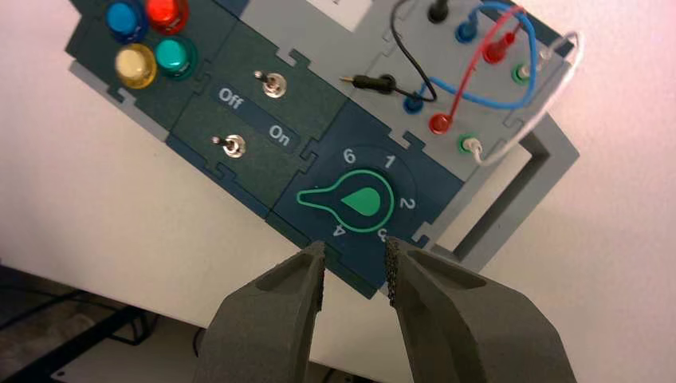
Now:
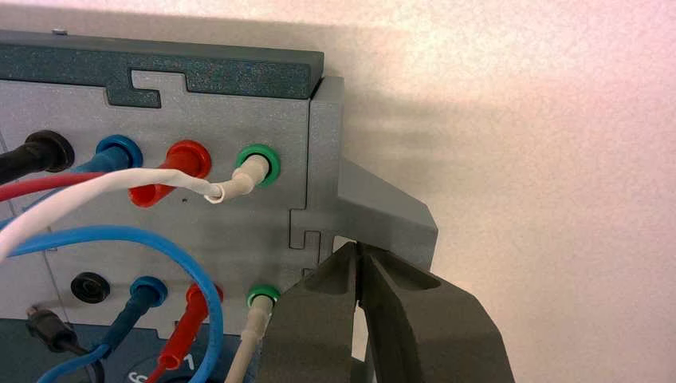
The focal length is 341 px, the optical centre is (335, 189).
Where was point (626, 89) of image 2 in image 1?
[630, 16]
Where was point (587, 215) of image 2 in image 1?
[612, 105]
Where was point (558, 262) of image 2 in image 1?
[593, 144]
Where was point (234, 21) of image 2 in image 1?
out of view
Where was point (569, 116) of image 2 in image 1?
[594, 31]
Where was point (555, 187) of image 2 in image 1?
[587, 80]
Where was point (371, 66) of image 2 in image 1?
out of view
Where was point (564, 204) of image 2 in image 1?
[594, 95]
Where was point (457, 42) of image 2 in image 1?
out of view
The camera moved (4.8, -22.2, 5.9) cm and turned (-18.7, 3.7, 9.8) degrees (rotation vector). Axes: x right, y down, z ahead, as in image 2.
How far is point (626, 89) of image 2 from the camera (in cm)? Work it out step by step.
In image 1: (630, 16)
Lens distortion: small
With the camera's turn undone = (630, 16) rotated by (18.7, -3.7, -9.8) degrees = (621, -206)
Disparity in y = -206 - 89 = -295 px
Pixels from centre = -206 - 189 = -395 px
Depth = (focal length × move down - pixels from centre × move ahead) / disparity = (341 × (-22.2) - (-395) × 5.9) / (-295) = (-7570.2 - (-2330.5)) / (-295) = -5239.7 / (-295) = 17.8 cm
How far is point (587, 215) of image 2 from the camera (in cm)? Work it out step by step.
In image 1: (612, 105)
Lens distortion: small
With the camera's turn undone = (612, 105) rotated by (18.7, -3.7, -9.8) degrees = (590, -73)
Disparity in y = -73 - 215 = -288 px
Pixels from centre = -73 - 189 = -262 px
Depth = (focal length × move down - pixels from centre × move ahead) / disparity = (341 × (-22.2) - (-262) × 5.9) / (-288) = (-7570.2 - (-1545.8)) / (-288) = -6024.4 / (-288) = 20.9 cm
